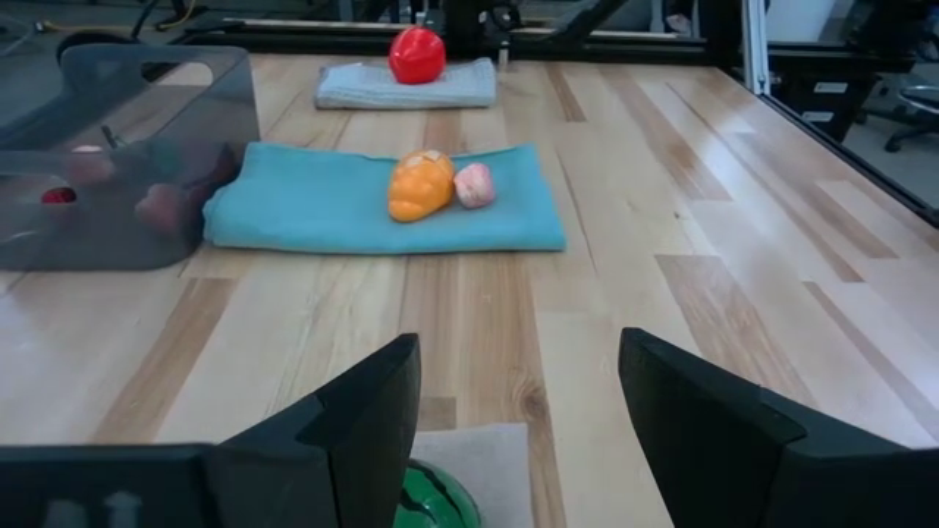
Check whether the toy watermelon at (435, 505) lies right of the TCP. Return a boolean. false
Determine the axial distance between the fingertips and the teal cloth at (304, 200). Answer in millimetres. ~234mm
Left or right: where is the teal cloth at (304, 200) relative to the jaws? left
